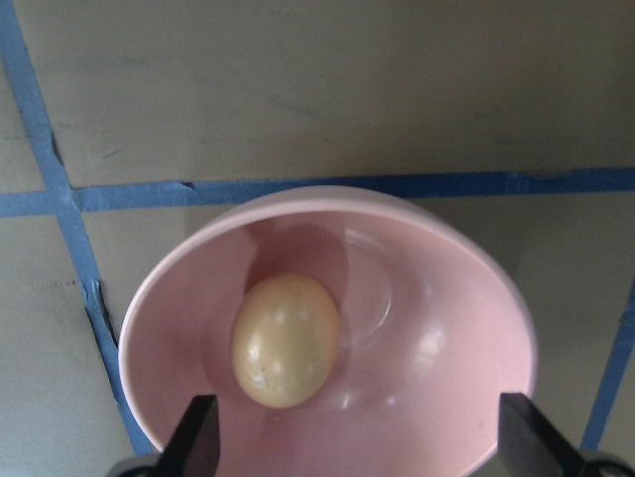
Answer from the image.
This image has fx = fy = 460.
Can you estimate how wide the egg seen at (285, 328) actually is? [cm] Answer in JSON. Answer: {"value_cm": 4.1}
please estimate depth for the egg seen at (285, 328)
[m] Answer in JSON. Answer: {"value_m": 0.169}
